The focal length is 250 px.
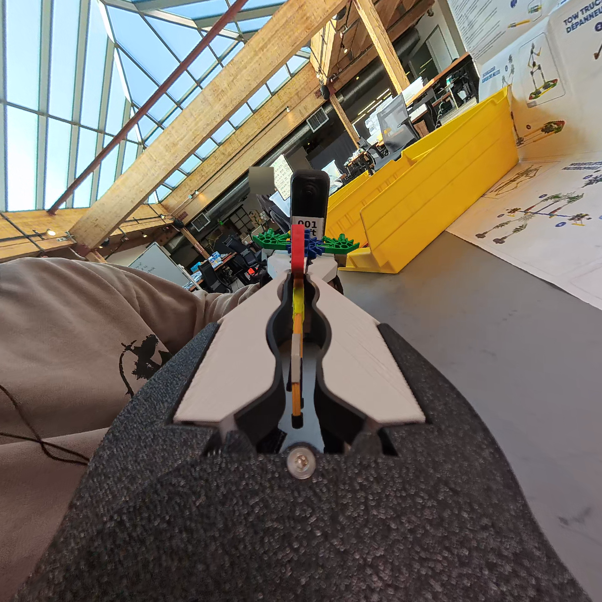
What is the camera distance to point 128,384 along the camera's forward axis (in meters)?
0.30

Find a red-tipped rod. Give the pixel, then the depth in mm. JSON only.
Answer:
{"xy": [297, 249], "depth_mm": 130}

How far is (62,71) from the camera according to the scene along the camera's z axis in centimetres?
498.7

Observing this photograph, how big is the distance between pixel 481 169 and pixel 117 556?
477 mm

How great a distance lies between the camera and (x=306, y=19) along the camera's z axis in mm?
4301

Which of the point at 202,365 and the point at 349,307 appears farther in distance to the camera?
the point at 349,307

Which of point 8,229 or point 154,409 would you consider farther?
point 8,229

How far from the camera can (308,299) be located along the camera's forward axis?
0.425 ft

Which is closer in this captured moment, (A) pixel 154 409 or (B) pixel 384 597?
(B) pixel 384 597

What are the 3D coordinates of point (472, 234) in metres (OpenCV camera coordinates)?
(0.207, -0.080, 0.304)

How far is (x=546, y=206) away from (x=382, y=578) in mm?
350

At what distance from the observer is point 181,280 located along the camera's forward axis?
3244 mm

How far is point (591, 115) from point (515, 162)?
0.370 ft

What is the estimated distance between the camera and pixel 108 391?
28.0cm

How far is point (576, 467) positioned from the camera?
0.11m

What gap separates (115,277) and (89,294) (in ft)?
0.19

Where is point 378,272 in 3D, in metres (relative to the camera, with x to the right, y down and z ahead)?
(0.117, -0.043, 0.379)

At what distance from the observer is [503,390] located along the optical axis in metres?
0.15
